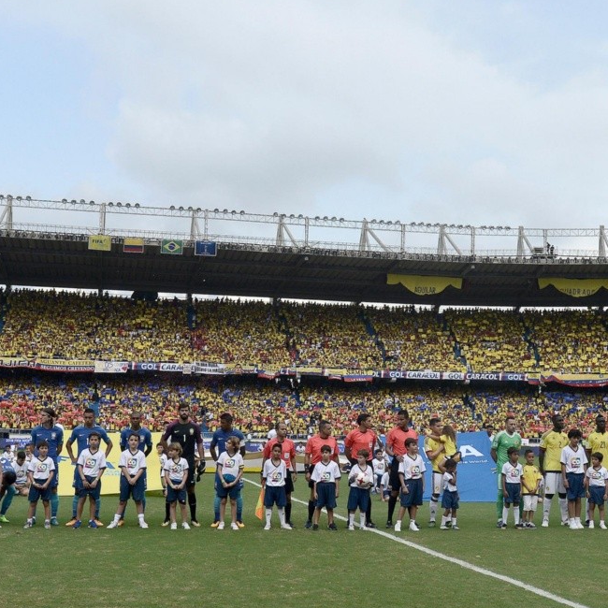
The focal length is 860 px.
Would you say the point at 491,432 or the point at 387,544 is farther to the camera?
the point at 491,432

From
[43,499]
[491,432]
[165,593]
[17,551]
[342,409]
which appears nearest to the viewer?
[165,593]

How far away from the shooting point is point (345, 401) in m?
44.2

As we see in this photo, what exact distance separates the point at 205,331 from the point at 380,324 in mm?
10029

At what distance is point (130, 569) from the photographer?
10254mm

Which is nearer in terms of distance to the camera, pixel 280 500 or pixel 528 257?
pixel 280 500

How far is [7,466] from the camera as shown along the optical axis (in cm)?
1799

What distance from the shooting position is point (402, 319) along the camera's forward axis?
49.6 m

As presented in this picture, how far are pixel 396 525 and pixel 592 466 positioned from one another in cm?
378

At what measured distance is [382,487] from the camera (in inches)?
652

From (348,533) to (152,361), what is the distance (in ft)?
97.2

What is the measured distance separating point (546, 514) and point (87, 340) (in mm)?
31826

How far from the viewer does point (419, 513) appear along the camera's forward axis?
16980 millimetres

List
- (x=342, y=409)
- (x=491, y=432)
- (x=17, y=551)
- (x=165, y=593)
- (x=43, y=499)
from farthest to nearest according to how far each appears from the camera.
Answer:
(x=342, y=409) → (x=491, y=432) → (x=43, y=499) → (x=17, y=551) → (x=165, y=593)

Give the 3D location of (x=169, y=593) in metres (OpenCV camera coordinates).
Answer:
(-1.36, 2.94, 8.87)

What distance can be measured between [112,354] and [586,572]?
3487cm

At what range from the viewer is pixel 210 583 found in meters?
9.45

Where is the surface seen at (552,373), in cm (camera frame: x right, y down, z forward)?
(1297, 364, 4483)

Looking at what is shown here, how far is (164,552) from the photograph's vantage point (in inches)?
456

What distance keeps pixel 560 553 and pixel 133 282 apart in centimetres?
3734

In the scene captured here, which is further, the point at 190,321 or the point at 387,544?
the point at 190,321

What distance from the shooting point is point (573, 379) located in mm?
44556

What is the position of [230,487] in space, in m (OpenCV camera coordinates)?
(-1.22, 3.06, 14.48)
